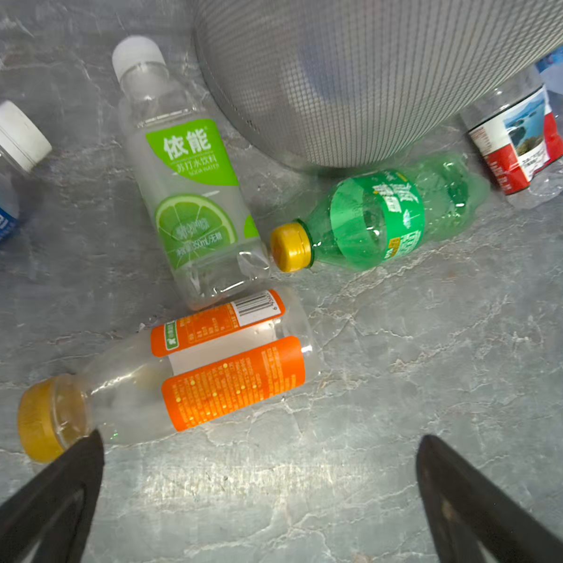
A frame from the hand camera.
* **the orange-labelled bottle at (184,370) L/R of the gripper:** Left.
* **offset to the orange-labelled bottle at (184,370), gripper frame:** Left 0.033 m, then down 0.025 m, then forward 0.062 m.
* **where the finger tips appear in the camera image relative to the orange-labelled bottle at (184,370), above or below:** Below.
